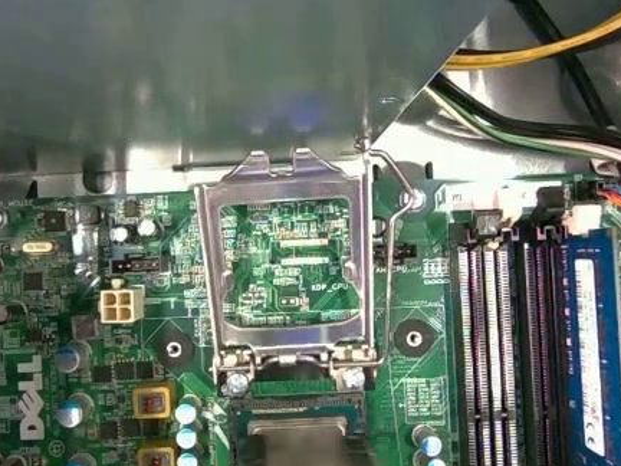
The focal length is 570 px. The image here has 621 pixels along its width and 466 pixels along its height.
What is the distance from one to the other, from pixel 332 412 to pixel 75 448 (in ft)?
0.269

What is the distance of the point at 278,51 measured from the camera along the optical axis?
8.2cm

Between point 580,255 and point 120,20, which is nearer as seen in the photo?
point 120,20

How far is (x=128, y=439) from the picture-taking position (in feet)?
0.574

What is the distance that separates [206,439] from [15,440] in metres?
0.061

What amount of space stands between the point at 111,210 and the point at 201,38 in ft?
0.376

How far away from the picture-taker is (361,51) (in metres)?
0.084

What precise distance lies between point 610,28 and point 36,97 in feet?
0.428

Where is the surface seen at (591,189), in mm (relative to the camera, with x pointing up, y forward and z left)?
(14, 180, -86)

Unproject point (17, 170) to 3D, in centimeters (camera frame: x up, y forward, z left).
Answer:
(2.0, 17.3, 9.2)

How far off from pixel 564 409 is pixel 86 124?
0.157 m

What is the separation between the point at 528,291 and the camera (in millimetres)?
178

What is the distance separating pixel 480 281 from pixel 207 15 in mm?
136

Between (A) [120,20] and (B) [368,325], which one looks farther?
(B) [368,325]

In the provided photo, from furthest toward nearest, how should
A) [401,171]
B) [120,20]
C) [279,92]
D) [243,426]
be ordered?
[401,171] → [243,426] → [279,92] → [120,20]

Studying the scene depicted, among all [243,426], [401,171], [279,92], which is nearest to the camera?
[279,92]

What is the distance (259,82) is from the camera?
0.320 ft

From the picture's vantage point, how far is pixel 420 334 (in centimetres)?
18.1

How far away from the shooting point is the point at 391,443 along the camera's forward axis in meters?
0.180

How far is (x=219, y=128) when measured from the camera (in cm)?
13.2

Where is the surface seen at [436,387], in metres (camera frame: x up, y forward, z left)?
(-0.049, 0.181, -0.039)

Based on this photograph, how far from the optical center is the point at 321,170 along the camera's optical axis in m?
0.154
